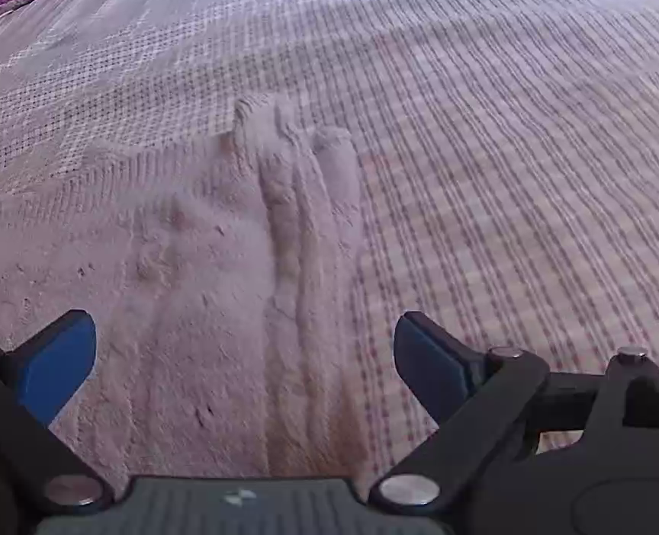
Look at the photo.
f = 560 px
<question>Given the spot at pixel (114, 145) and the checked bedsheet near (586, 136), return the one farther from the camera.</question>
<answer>the spot at pixel (114, 145)</answer>
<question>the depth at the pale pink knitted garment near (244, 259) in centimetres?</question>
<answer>approx. 25.1 centimeters</answer>
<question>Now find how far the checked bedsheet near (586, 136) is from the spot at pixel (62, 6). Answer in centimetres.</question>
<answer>approx. 105.2 centimeters</answer>
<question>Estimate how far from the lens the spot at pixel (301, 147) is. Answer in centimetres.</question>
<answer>approx. 29.5 centimeters</answer>
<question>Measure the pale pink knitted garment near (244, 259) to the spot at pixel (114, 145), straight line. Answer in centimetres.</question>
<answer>approx. 18.1 centimeters</answer>
